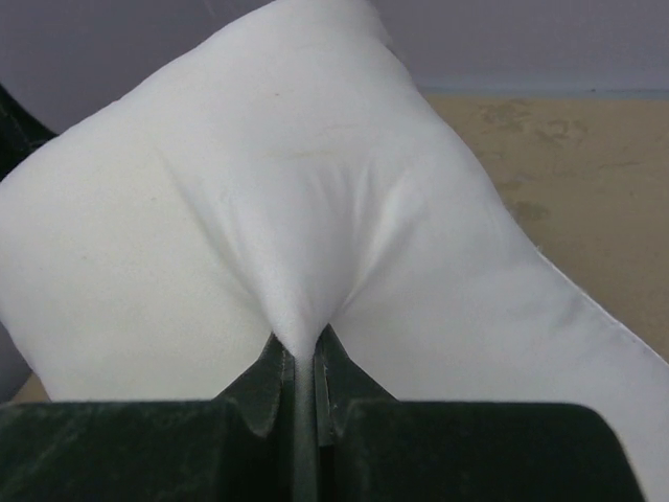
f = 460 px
- Depth to the point at x=486, y=75, please. In meters, please. Answer in JSON.
- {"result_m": 0.653}
- Depth to the point at x=350, y=389, please. In meters, please. Answer in JSON.
- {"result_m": 0.089}
- Depth to the point at x=464, y=333, please. In meters, please. Answer in JSON.
- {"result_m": 0.181}
- Depth to the point at x=71, y=77, please. In meters, please. Answer in JSON.
- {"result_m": 0.659}
